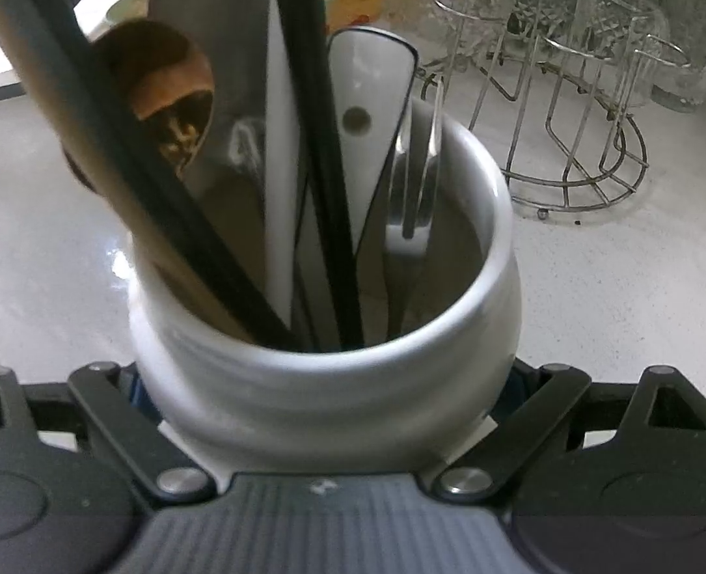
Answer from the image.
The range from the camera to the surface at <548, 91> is 12.3 inches.
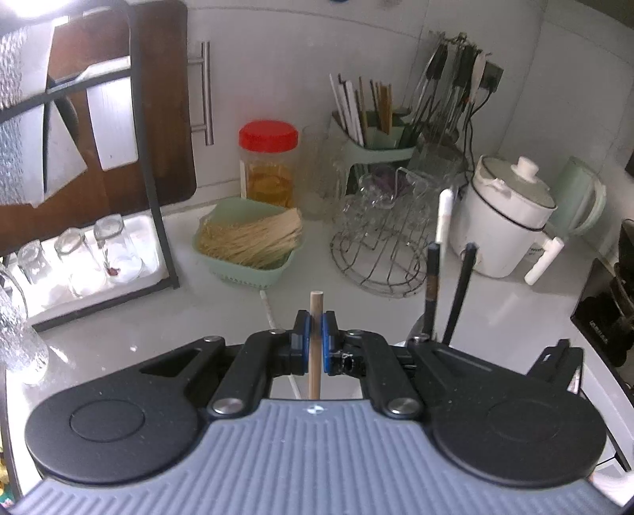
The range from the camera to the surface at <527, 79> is 29.9 inches.
